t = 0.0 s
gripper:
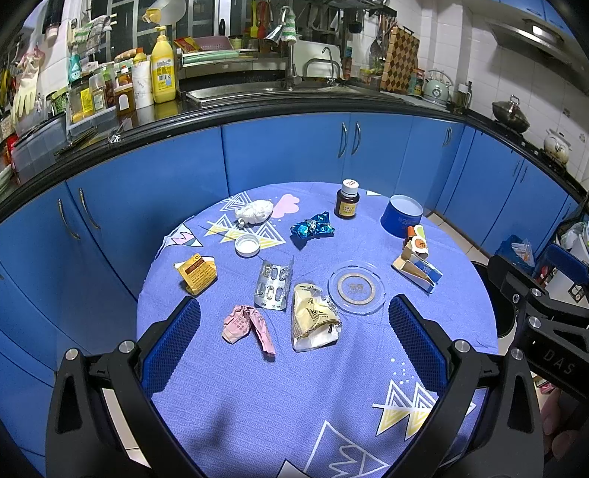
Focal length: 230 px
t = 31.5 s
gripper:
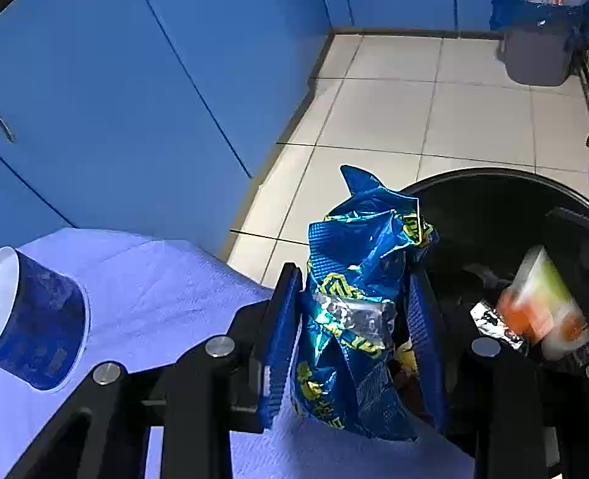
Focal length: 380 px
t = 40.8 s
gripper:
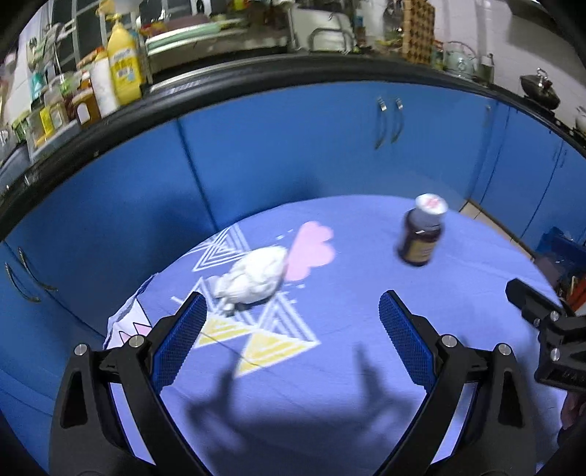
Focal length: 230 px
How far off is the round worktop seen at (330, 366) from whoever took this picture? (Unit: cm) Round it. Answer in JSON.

{"value_cm": 15}

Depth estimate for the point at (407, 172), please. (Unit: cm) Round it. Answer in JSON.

{"value_cm": 53}

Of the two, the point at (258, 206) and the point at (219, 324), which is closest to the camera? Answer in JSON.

{"value": "point at (219, 324)"}

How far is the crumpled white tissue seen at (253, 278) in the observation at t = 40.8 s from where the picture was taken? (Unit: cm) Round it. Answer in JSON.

{"value_cm": 19}

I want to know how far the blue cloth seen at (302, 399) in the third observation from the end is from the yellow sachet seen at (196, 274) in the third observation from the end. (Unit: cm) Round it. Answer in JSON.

{"value_cm": 20}

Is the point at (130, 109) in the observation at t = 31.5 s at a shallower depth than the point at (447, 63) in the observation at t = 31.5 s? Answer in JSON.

{"value": true}

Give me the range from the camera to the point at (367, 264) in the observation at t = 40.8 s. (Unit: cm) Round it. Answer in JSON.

{"value_cm": 22}

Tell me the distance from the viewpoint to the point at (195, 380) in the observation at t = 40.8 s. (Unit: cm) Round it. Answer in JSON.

{"value_cm": 15}

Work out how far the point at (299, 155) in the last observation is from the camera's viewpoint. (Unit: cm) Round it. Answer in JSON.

{"value_cm": 34}

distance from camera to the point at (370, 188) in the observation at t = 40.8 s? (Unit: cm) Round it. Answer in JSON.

{"value_cm": 49}

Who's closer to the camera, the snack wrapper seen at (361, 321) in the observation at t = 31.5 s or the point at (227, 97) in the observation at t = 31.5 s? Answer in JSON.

{"value": "snack wrapper seen at (361, 321) in the observation at t = 31.5 s"}

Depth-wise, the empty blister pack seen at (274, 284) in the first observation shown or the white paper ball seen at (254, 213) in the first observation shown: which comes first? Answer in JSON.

{"value": "empty blister pack"}

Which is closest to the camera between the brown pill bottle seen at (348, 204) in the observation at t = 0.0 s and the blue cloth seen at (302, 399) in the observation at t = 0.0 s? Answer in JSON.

{"value": "blue cloth"}

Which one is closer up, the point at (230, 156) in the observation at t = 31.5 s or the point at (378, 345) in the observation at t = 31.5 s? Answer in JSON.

{"value": "point at (378, 345) in the observation at t = 31.5 s"}

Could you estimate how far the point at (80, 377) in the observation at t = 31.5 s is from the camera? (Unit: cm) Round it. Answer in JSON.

{"value_cm": 19}

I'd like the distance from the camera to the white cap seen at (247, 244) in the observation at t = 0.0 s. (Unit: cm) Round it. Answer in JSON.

{"value_cm": 36}

